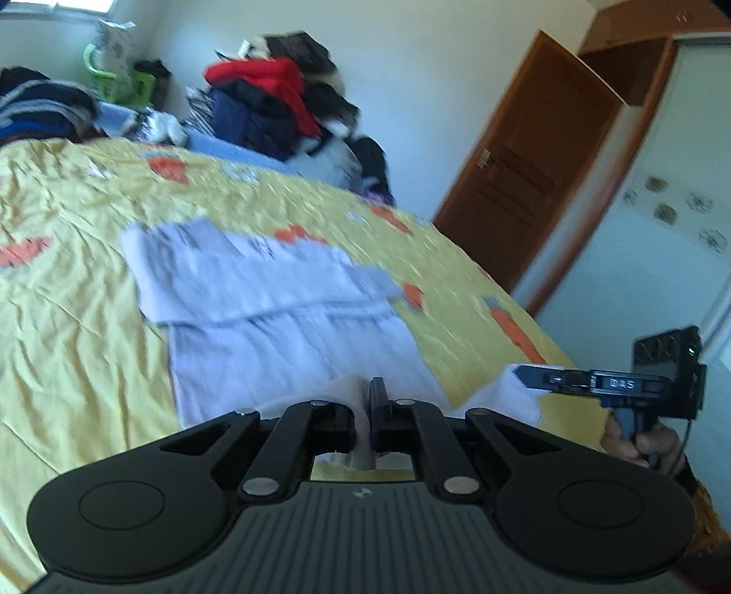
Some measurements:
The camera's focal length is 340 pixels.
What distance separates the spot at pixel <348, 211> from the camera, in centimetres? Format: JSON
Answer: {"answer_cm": 81.0}
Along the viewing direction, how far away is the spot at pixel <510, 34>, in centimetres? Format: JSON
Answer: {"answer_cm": 166.7}
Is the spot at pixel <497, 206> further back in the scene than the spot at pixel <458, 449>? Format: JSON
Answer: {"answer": true}
